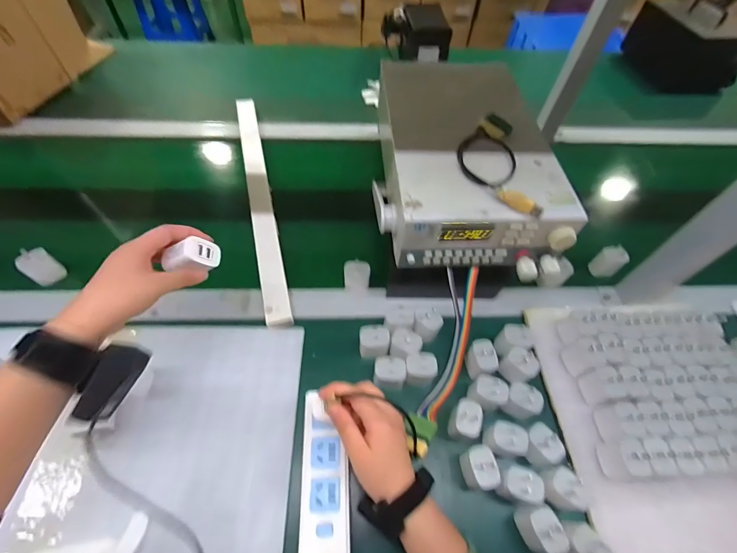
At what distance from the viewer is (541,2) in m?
1.68

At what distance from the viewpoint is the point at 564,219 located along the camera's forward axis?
40.3 centimetres

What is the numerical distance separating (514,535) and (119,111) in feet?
4.07

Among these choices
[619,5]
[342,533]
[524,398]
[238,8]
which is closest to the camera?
[342,533]

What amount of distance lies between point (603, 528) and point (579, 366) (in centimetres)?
18.6

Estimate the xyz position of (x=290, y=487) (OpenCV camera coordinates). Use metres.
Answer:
(-0.094, 0.253, 0.419)

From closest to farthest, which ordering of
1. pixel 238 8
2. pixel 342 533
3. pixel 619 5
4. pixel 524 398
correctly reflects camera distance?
pixel 342 533 < pixel 524 398 < pixel 619 5 < pixel 238 8

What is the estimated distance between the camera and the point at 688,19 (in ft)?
3.07

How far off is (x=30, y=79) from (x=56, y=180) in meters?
0.21

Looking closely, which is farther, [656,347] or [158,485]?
[656,347]

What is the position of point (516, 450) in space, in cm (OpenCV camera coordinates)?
(17.0, 20.0, 40.1)

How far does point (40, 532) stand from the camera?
0.38 meters

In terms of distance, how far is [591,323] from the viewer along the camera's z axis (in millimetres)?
481

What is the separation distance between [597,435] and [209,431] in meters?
0.50

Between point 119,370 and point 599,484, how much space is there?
54.7 centimetres

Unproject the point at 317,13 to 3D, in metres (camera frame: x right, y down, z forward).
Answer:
(-0.269, -1.384, 1.839)

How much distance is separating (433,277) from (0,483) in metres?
0.52

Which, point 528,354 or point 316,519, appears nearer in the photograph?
point 316,519

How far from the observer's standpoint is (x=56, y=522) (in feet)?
1.26

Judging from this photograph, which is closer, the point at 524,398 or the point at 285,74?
the point at 524,398

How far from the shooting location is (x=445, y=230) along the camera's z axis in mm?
410

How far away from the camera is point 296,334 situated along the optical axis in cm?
51.8

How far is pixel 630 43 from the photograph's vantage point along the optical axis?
40.99 inches
